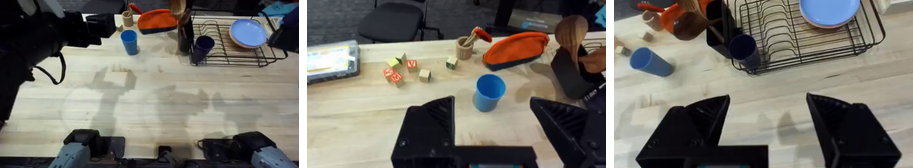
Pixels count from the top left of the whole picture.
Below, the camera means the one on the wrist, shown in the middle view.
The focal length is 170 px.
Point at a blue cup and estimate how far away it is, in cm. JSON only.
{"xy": [489, 92], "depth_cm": 50.8}
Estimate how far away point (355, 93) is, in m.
0.524
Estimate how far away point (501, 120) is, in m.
0.495
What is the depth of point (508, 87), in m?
0.556
